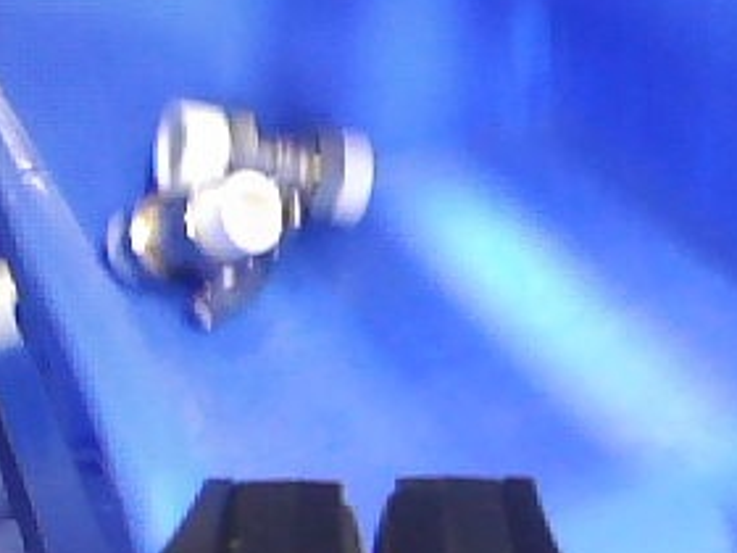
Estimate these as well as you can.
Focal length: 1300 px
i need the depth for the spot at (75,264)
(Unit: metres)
roughly 0.342 m
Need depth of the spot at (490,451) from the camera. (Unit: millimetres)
roughly 498 mm
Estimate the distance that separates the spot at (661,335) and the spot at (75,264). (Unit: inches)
roughly 10.7 in
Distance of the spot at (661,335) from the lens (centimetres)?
roughly 52.9 cm
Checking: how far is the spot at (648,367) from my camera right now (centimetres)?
roughly 51.4 cm
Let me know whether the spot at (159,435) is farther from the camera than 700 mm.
no
